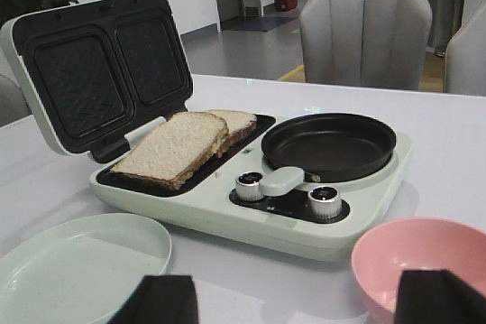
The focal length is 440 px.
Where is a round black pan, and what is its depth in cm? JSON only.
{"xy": [337, 146], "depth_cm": 57.5}
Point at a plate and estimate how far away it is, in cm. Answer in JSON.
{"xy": [67, 279], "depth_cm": 46.4}
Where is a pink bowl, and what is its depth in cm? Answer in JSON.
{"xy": [416, 243], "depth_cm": 41.5}
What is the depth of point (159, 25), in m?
0.65
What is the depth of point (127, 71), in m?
0.61
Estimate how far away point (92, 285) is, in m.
0.45
